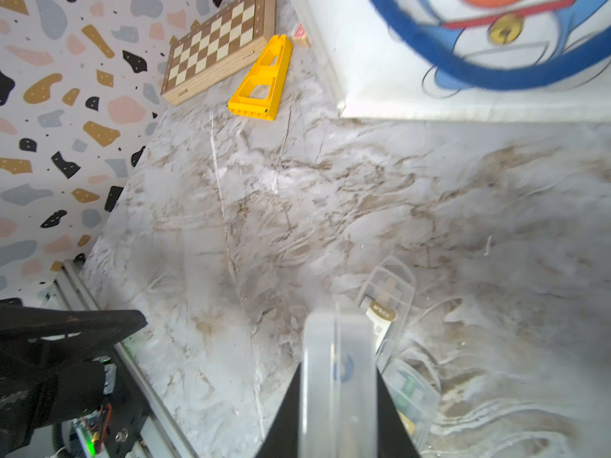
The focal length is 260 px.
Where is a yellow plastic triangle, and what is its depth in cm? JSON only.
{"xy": [264, 75], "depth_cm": 38.7}
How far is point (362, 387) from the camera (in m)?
0.069
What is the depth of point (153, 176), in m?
0.473
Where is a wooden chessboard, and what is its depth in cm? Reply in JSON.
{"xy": [223, 46], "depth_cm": 42.7}
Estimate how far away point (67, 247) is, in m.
0.528
